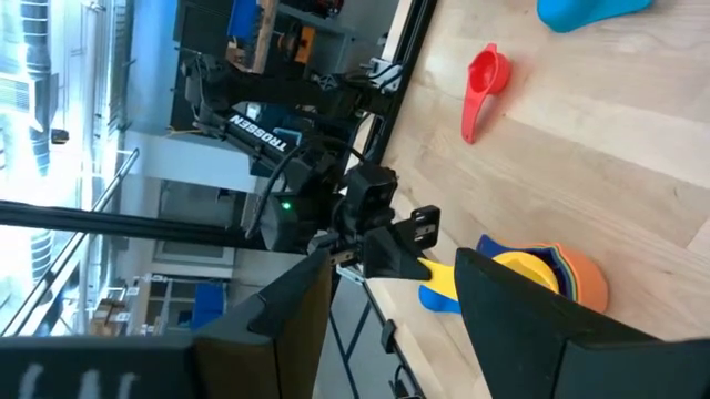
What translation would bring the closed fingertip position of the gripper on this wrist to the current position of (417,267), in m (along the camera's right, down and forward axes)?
(0.052, 0.048, 0.253)

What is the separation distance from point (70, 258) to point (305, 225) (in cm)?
486.9

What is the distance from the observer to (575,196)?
0.370 metres

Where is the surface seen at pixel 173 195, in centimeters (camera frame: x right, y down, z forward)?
(-269.8, -9.0, 527.4)

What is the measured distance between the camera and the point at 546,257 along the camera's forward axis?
32.6 centimetres

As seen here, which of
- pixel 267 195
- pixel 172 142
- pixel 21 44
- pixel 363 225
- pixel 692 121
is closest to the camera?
pixel 692 121

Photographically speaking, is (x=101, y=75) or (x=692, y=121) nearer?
(x=692, y=121)

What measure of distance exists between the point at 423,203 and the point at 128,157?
213.00 inches

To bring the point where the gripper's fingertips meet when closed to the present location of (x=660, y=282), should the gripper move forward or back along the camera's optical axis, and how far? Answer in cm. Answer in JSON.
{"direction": "forward", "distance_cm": 18.1}

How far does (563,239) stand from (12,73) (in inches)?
184.68

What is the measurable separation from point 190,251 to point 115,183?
4.485 feet

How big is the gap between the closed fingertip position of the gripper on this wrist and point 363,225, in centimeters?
30.5

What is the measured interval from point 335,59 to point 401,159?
9.666ft

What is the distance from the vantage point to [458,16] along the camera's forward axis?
0.607 meters

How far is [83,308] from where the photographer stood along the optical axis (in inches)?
159.44

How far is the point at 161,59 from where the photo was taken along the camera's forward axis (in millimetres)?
4524

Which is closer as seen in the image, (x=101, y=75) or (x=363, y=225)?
(x=363, y=225)

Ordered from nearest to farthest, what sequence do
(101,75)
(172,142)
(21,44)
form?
(21,44) → (101,75) → (172,142)

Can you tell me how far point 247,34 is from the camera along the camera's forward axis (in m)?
2.891

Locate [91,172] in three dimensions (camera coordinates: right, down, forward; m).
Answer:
(-3.349, -0.372, 4.492)

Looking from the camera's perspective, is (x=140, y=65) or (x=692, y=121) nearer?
(x=692, y=121)

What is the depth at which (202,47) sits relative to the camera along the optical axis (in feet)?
13.422

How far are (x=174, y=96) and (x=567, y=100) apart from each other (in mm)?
5120

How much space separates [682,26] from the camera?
304 millimetres

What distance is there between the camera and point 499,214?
461mm

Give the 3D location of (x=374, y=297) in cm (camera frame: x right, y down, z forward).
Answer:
(3.7, 19.7, 73.5)

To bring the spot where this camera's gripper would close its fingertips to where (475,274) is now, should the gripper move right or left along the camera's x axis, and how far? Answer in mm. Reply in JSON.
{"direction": "right", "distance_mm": 19}
